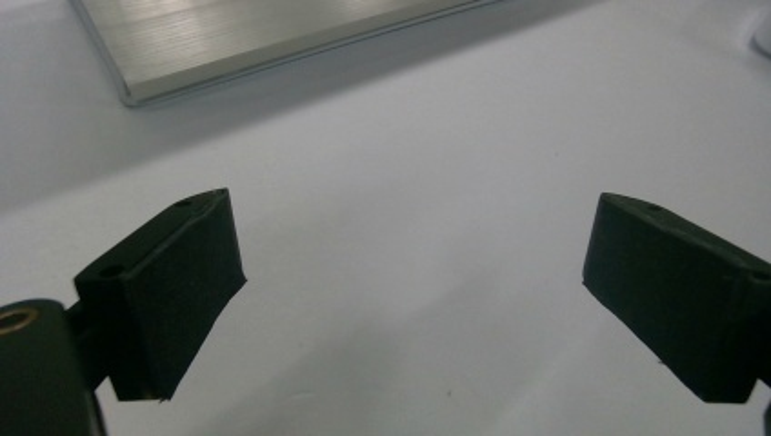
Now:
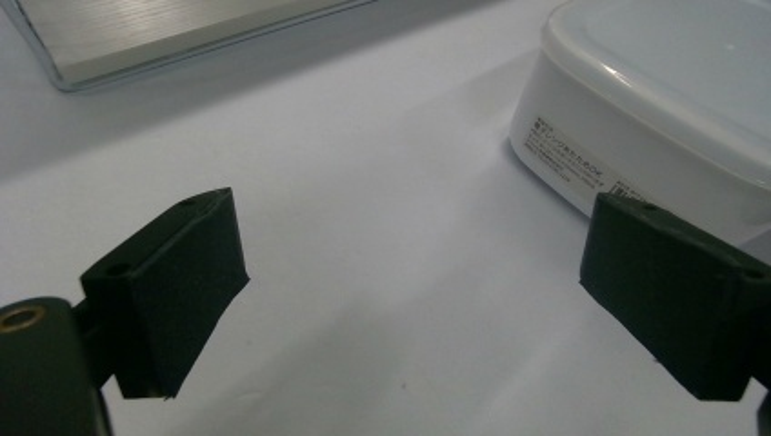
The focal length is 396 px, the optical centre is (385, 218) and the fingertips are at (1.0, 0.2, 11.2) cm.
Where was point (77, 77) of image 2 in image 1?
[143, 94]
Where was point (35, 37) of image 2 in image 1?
[109, 58]
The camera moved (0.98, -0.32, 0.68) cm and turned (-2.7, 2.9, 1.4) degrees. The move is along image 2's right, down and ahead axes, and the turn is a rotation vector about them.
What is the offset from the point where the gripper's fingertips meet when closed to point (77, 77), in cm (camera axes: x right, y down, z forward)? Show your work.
Same point in image 1: (143, 94)
Lens distortion: small
Without the rotation = (143, 94) rotated by (2.7, -2.9, -1.4) degrees = (107, 75)
Shift in x = 107 - 77 = 30 px
Pixels from centre = 107 - 385 = -278 px
Depth = (focal length · move right - pixels from centre · move ahead) / shift = (396 · 0.98 - (-278) · 0.68) / 30 = (388.08 - (-189.04)) / 30 = 577.12 / 30 = 19.2 cm
Right of the camera ≈ -15.1 cm
Down from the camera ≈ -6.9 cm
Offset = (right, down, depth) - fingertips = (-15.1, -6.9, 19.2) - (1.0, 0.2, 11.2) = (-16.1, -7.1, 8.0) cm
Between the fingers? no
